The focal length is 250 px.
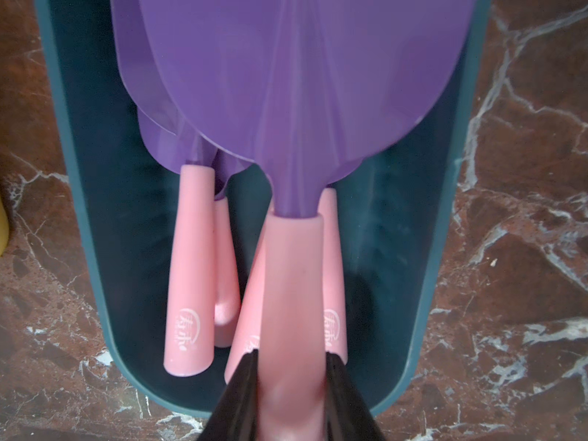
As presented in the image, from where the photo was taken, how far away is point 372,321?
16.5cm

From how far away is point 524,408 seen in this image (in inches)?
8.27

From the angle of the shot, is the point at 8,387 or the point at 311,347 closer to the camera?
the point at 311,347

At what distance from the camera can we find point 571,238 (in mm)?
172

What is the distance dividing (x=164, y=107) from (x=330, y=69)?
0.095 metres

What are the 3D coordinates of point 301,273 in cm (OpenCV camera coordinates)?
(0.2, 1.4, 6.9)

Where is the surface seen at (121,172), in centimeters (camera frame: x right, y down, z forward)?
(-9.2, -2.4, 13.1)

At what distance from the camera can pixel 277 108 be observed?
0.214ft

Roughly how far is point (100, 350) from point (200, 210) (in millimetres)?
193

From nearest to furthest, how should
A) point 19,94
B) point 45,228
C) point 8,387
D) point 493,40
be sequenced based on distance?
point 493,40 < point 19,94 < point 45,228 < point 8,387

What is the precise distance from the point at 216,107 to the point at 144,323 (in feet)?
0.457

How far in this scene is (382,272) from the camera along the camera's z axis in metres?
0.159

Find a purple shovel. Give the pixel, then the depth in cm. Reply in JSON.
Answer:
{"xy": [288, 96], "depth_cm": 6.4}

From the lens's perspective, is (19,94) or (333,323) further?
(19,94)

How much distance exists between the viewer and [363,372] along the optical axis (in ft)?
0.505

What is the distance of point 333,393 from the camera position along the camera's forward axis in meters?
0.072

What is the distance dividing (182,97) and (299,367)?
7.8 cm

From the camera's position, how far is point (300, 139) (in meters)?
0.065
